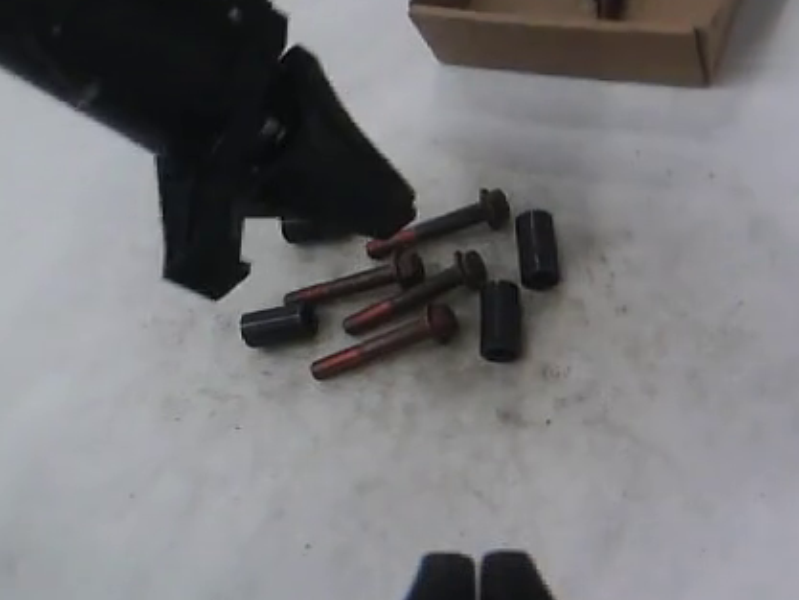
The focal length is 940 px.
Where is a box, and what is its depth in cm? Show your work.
Pixel: (552, 46)
Edges: (409, 14), (736, 14)
Apparent size = 736 - 409 = 327 px
Real size ≈ 16.0 cm
Depth = focal length · real size / apparent size = 940 · 16.0 / 327 = 46.0 cm
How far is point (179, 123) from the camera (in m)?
0.31
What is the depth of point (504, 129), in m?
0.48
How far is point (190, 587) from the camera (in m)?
0.43
